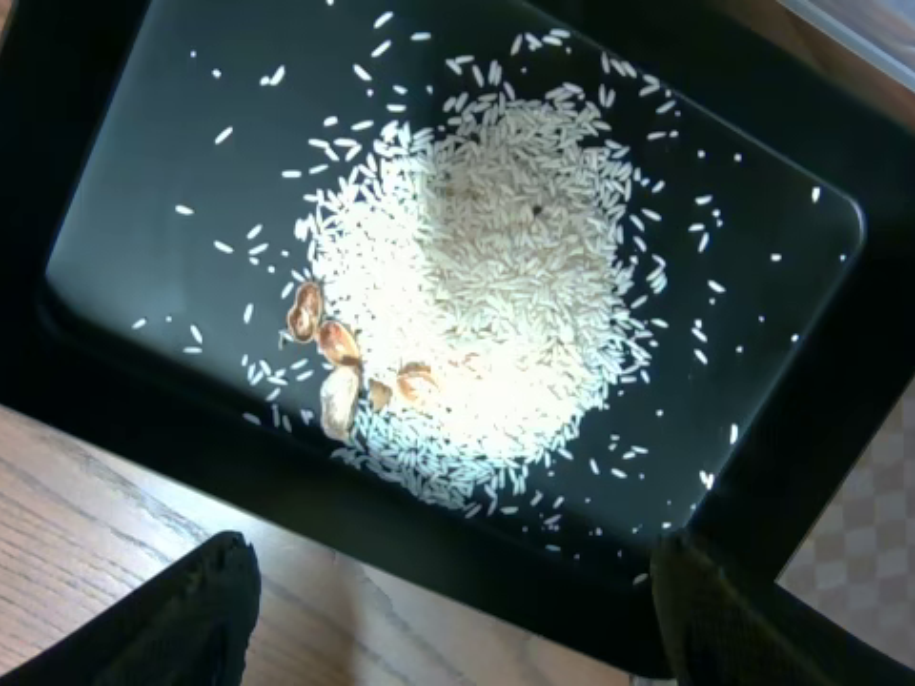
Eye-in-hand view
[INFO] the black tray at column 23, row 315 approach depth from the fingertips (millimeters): 114
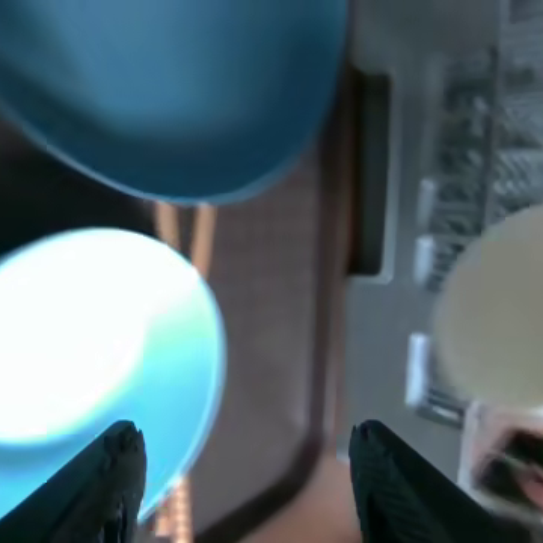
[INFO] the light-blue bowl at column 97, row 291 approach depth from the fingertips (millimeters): 118
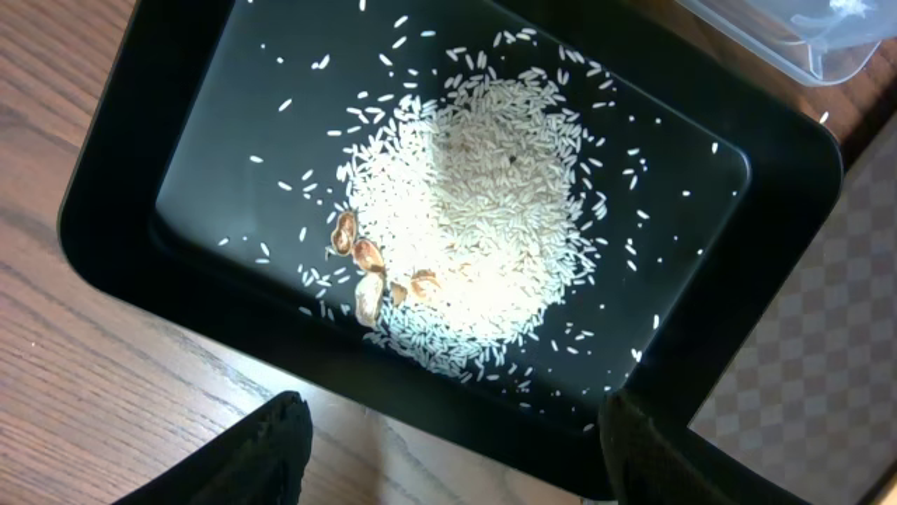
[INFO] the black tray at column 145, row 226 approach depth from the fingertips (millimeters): 120
